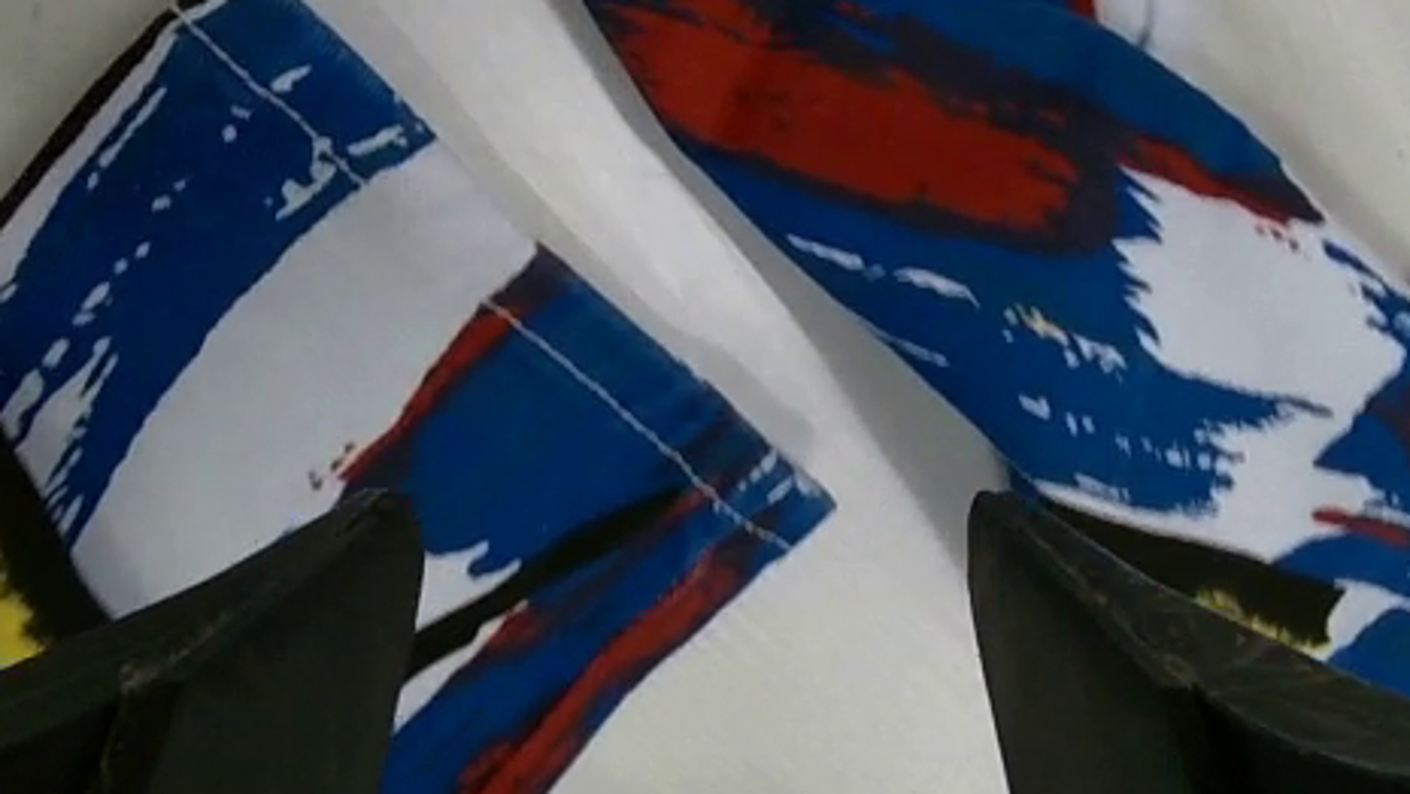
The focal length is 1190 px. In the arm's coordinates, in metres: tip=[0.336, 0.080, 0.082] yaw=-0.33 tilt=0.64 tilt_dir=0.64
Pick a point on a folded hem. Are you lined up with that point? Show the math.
Folded hem: pixel (504, 283)
Where the gripper would land if lowered vertically: (546, 339)
Error right in the image ≈ -0.007 m
Error up in the image ≈ 0.011 m
Image right, in the arm's axes = (cos(yaw), sin(yaw)) = (cos(-0.33), sin(-0.33)) = (0.946, -0.324)
Image up, in the arm's axes = (-sin(yaw), cos(yaw)) = (0.324, 0.946)
Move = error right × image right + error up × image up = -0.007 × (0.946, -0.324) + 0.011 × (0.324, 0.946) = (-0.003, 0.013) m
Goal = tip + move = (0.336, 0.080) + (-0.003, 0.013) = (0.333, 0.093) m
Distance to move = √((-0.003)² + 0.013²) = 0.013 m
Lined up (within 0.02 m)? 0.013 < 0.02, so yes
